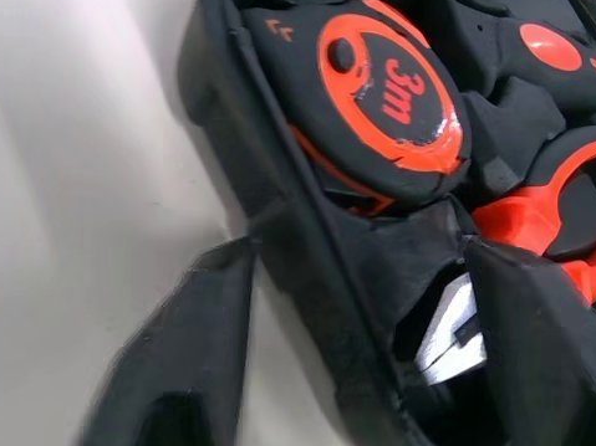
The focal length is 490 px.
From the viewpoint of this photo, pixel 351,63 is 11.5 centimeters away.
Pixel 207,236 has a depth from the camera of 11.6 centimeters.
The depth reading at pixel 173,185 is 11.7 centimeters.
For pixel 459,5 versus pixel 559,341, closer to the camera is pixel 559,341.
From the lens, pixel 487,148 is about 13.8 centimeters away.
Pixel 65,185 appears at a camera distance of 10.6 centimeters.
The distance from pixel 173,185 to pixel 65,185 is 2.3 centimeters.
